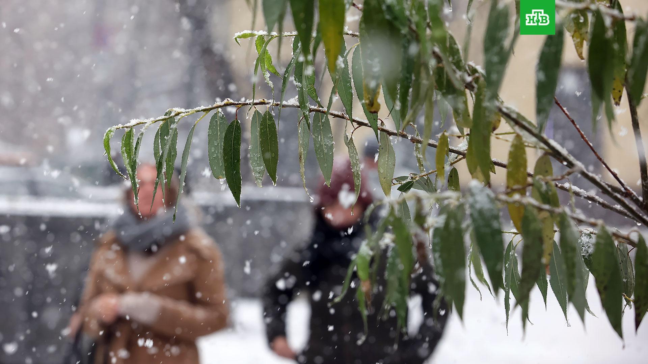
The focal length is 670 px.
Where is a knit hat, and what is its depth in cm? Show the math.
Location: (343, 186)
Opposite edges: (320, 182), (371, 193)
Apparent size = √((371 − 320)² + (193 − 182)²) = 52 px
Physical size ≈ 21.7 cm
Distance = focal length × physical size / apparent size = 670 × 21.7 / 52 = 279.6 cm
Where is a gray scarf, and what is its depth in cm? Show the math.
Location: (150, 229)
Opposite edges: (115, 234), (190, 223)
Apparent size = √((190 − 115)² + (234 − 223)²) = 76 px
Physical size ≈ 30.5 cm
Distance = focal length × physical size / apparent size = 670 × 30.5 / 76 = 268.9 cm
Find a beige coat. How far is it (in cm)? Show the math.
Location: (171, 296)
Opposite edges: (90, 335), (222, 269)
Apparent size = √((222 − 90)² + (335 − 269)²) = 148 px
Physical size ≈ 56.6 cm
Distance = focal length × physical size / apparent size = 670 × 56.6 / 148 = 256.2 cm
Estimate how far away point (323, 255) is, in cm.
276.8
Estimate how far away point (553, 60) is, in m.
0.998
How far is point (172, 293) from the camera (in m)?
2.571
